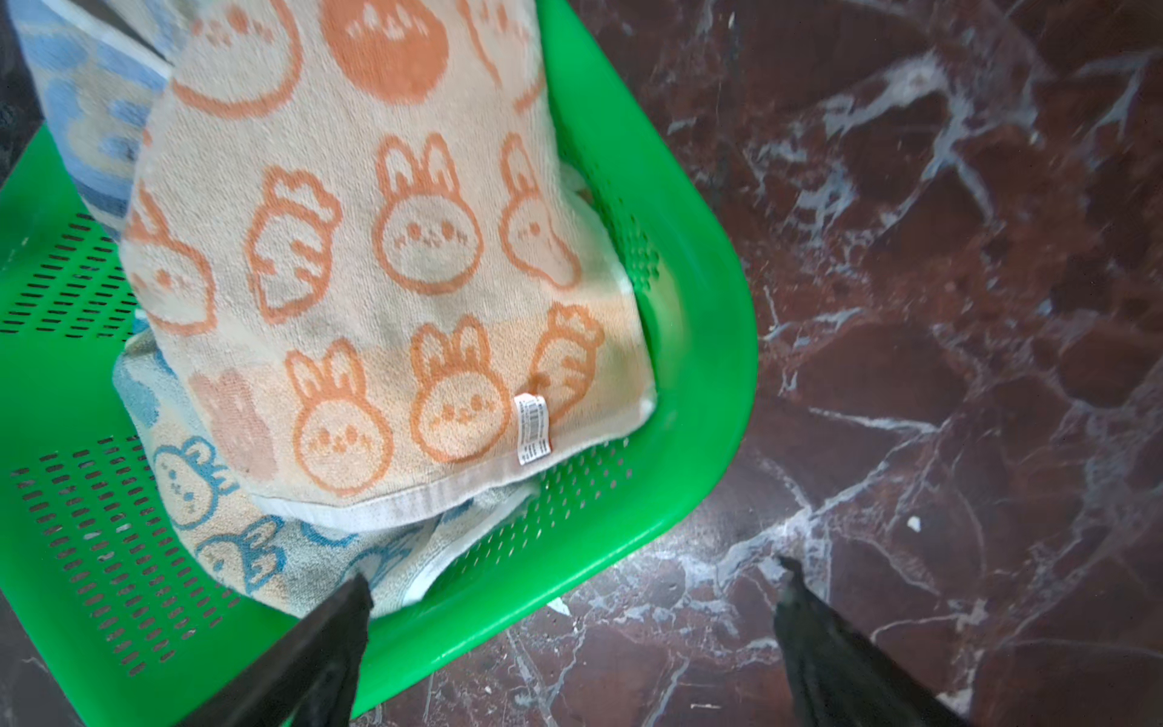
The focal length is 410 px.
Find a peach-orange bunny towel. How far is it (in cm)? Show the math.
Location: (373, 266)
Opposite edges: (149, 317), (564, 177)
Size in the image = √((564 − 149)² + (317 − 177)²) = 438 px
Actual size ≈ 19.2 cm
Distance = focal length × actual size ÷ size in the image = 410 × 19.2 ÷ 438 = 18.0 cm
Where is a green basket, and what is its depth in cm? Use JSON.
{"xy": [143, 634], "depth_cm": 23.2}
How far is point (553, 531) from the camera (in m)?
0.17
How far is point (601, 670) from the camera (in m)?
0.25
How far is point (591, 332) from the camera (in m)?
0.18
